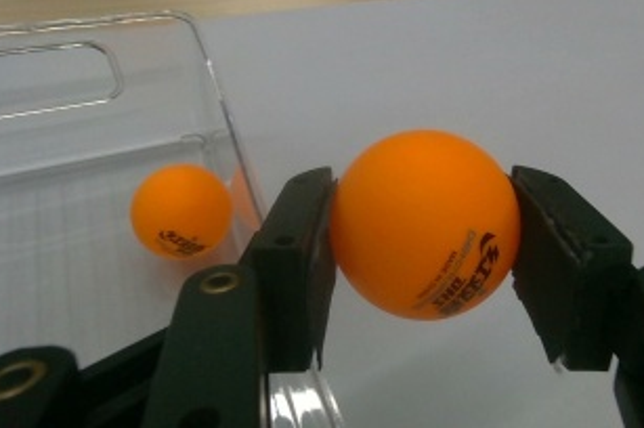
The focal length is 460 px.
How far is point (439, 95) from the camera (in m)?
0.30
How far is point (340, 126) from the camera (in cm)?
27.3
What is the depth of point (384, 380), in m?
0.19
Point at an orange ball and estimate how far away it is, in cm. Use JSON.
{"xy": [424, 210], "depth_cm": 7.0}
